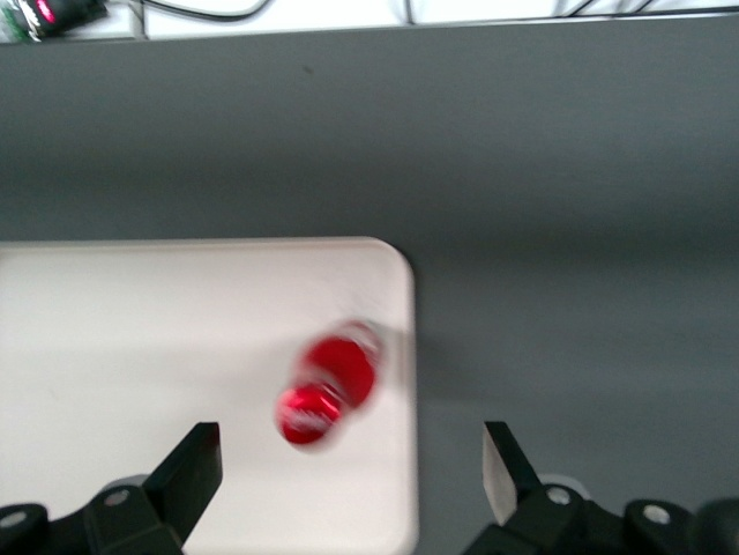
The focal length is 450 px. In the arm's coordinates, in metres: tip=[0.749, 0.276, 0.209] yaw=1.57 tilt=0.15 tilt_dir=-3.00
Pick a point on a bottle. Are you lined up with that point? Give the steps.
Bottle: pixel (327, 389)
Spot straight below the gripper: (368, 355)
Gap right in the image ≈ -0.023 m
Gap up in the image ≈ -0.011 m
Image right, in the arm's axes = (cos(yaw), sin(yaw)) = (cos(1.57), sin(1.57)) = (0.001, 1.000)
Image up, in the arm's axes = (-sin(yaw), cos(yaw)) = (-1.000, 0.001)
Move = gap right × image right + gap up × image up = -0.023 × (0.001, 1.000) + (-0.011) × (-1.000, 0.001) = (0.011, -0.023) m
New position = tip + move = (0.749, 0.276) + (0.011, -0.023) = (0.760, 0.253) m
Length of the move = √(0.011² + (-0.023)²) = 0.025 m
Lined up (within 0.02 m)? 0.025 ≥ 0.02, so no
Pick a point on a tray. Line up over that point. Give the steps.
Tray: pixel (140, 347)
Spot straight below the gripper: (368, 355)
Gap right in the image ≈ -0.196 m
Gap up in the image ≈ 0.005 m
Image right, in the arm's axes = (cos(yaw), sin(yaw)) = (cos(1.57), sin(1.57)) = (0.001, 1.000)
Image up, in the arm's axes = (-sin(yaw), cos(yaw)) = (-1.000, 0.001)
Move = gap right × image right + gap up × image up = -0.196 × (0.001, 1.000) + 0.005 × (-1.000, 0.001) = (-0.005, -0.196) m
New position = tip + move = (0.749, 0.276) + (-0.005, -0.196) = (0.744, 0.080) m
Length of the move = √((-0.005)² + (-0.196)²) = 0.196 m
Already lined up (within 0.02 m)? 0.196 ≥ 0.02, so no
